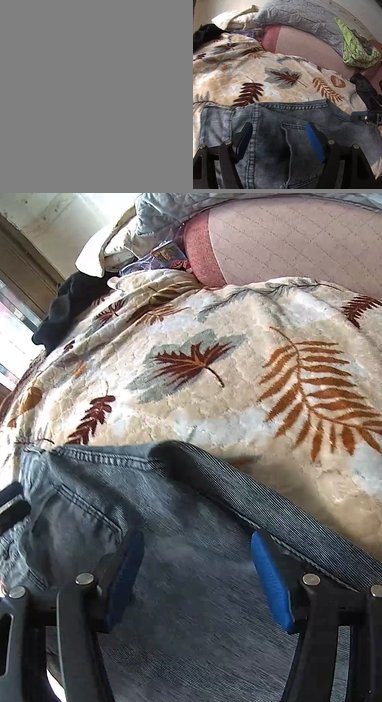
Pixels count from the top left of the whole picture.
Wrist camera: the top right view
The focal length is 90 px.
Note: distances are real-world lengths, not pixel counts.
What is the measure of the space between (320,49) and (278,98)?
0.46 m

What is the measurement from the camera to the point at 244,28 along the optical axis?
15.95 inches

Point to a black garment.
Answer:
(198, 38)

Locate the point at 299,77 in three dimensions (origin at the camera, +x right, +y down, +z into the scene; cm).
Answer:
(4.5, -6.4, 35.4)

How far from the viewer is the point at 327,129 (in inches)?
7.74

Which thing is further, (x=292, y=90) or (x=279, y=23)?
(x=279, y=23)

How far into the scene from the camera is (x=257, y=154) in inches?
4.22

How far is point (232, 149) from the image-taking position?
0.06 metres

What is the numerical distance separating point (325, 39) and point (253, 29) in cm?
43.6

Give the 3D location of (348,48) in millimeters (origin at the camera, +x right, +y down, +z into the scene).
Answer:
(396, -296, 457)

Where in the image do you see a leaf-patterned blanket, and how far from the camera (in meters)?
(243,73), 0.269 meters

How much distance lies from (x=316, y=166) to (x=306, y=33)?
0.61 metres

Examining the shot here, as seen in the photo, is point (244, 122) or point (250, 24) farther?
point (250, 24)

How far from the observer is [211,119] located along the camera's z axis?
0.11 m

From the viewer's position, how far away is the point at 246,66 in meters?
0.30

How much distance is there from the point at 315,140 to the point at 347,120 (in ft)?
0.83

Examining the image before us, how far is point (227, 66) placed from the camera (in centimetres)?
25.9

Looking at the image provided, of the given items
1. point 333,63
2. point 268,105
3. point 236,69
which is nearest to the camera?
point 268,105

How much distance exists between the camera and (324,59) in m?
0.55
